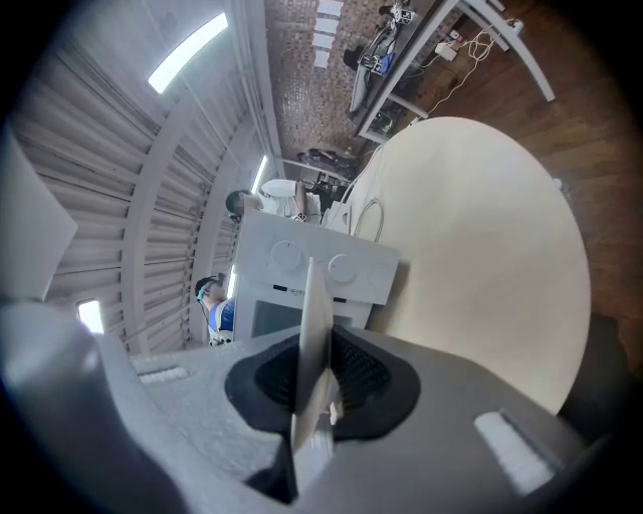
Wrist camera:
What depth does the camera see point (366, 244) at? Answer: 19.6 centimeters.
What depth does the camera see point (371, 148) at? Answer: 272.5 centimeters.
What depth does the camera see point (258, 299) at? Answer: 20.7 centimeters.
